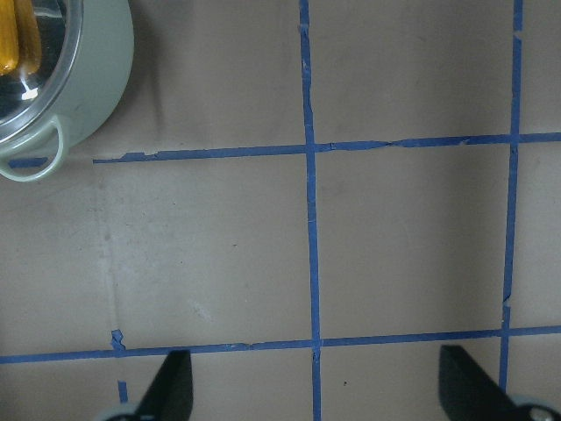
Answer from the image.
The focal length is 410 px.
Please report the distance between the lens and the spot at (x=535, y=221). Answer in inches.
19.2 in.

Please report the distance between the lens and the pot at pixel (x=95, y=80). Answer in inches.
14.2 in.

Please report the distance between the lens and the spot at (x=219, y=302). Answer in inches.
19.5 in.

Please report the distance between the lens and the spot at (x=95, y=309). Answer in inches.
19.4 in.

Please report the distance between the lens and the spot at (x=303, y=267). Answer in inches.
19.3 in.

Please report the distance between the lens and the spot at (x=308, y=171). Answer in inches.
18.6 in.

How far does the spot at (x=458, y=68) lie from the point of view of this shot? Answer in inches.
18.0 in.

